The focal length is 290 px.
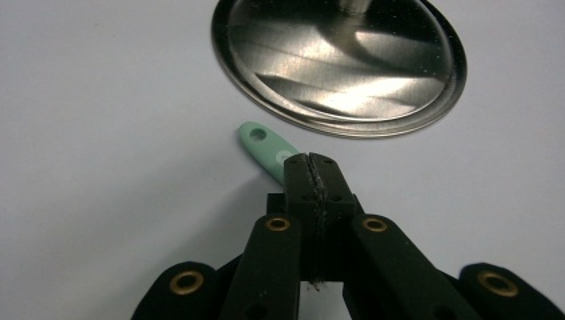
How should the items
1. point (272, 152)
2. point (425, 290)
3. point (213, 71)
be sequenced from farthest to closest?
point (213, 71)
point (272, 152)
point (425, 290)

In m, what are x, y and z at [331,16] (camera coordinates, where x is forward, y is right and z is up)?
(0.161, 0.027, 0.080)

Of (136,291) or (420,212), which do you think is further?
(420,212)

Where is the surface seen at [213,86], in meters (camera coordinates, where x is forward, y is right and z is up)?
(0.144, -0.034, 0.037)

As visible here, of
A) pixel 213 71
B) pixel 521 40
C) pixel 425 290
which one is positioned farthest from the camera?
pixel 521 40

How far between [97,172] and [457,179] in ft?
0.506

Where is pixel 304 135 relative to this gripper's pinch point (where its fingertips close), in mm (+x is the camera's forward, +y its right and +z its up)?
(21, 0, 19)

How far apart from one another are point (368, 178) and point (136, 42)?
0.139 m

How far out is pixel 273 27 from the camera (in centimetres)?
15.6

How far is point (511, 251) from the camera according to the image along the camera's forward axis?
11.6 centimetres

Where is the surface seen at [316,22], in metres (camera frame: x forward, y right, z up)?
(0.158, 0.019, 0.076)

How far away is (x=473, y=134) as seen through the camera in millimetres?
144

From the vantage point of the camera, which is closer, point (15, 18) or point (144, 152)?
point (144, 152)

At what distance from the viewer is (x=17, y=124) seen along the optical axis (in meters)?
0.123

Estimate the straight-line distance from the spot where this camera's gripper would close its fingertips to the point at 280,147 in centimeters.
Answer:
1.9

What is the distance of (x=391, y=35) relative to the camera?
16.1 centimetres

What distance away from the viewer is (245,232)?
10.9 cm

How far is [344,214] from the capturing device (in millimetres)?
74

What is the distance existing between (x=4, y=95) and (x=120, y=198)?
0.079 meters

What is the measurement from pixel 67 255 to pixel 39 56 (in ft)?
0.349

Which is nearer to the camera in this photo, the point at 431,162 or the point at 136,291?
the point at 136,291

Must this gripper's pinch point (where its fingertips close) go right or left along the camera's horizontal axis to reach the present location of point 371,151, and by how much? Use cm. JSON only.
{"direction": "right", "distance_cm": 3.1}

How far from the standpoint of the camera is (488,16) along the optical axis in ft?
0.652

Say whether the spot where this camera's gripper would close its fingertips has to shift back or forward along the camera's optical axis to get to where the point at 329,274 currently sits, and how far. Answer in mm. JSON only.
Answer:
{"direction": "back", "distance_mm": 38}

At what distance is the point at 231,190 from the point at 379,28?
12.2 centimetres

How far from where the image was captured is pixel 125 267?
9.9 cm

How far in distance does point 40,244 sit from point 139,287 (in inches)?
1.53
